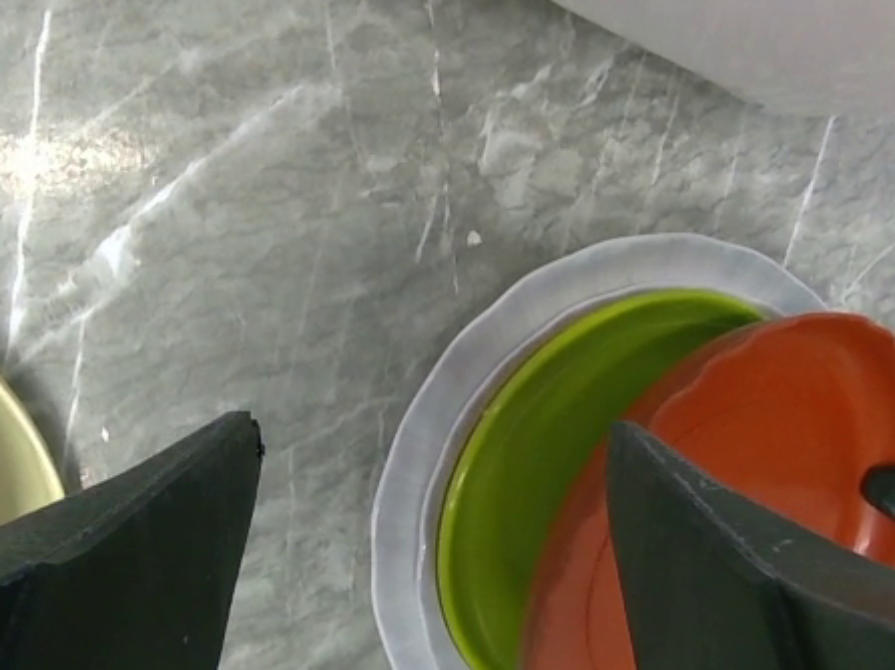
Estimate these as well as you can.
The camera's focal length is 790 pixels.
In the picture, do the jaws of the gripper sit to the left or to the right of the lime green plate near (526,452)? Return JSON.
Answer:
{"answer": "left"}
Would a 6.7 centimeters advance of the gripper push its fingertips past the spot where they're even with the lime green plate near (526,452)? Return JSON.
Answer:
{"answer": true}
